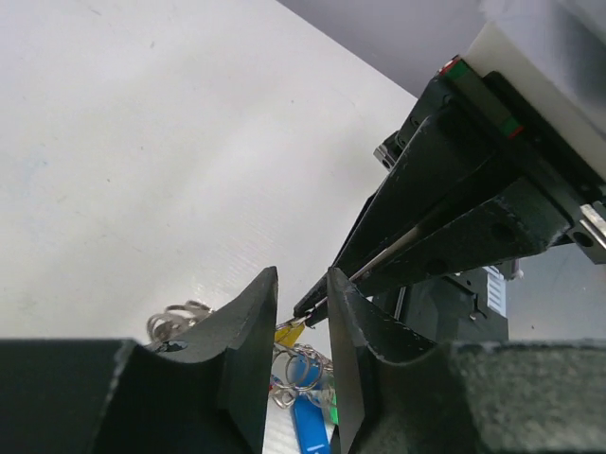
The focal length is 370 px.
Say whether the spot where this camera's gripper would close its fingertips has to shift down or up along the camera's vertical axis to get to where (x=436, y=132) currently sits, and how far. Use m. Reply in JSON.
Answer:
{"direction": "up", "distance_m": 0.048}

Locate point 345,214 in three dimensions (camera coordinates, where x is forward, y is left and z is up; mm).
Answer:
(405, -44, 20)

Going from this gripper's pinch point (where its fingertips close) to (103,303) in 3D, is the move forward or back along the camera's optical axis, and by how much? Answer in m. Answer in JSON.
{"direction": "forward", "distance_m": 0.106}

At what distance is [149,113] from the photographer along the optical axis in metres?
0.364

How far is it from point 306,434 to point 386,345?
22.6 cm

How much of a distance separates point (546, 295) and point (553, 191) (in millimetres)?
454

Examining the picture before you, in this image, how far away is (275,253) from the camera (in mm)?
339

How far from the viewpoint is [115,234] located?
285mm

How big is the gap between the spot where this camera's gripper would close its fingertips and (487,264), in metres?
0.069

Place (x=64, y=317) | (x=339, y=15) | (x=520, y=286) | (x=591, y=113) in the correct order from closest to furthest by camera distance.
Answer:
(x=591, y=113)
(x=64, y=317)
(x=520, y=286)
(x=339, y=15)

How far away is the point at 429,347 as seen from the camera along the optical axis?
0.071m

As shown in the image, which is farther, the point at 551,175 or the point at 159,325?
the point at 159,325

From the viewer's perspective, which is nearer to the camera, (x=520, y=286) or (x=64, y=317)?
(x=64, y=317)

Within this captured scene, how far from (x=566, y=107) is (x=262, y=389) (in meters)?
0.118

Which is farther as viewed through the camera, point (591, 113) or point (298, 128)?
point (298, 128)

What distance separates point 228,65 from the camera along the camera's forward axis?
459 mm

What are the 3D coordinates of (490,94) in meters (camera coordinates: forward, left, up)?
(0.113, -0.057, 0.043)

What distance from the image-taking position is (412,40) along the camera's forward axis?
63.0 cm

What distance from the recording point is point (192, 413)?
0.174 feet

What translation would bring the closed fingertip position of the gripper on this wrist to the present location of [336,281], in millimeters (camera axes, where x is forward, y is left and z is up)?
(-22, -13, 1)

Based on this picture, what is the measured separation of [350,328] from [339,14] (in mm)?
688

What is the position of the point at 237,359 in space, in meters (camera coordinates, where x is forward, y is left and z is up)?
(0.068, 0.012, -0.023)

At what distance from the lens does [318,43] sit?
590 millimetres

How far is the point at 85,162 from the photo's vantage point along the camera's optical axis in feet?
1.006

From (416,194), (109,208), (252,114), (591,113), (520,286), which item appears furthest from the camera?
(520,286)

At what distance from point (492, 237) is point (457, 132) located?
36 mm

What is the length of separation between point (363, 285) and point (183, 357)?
0.108 metres
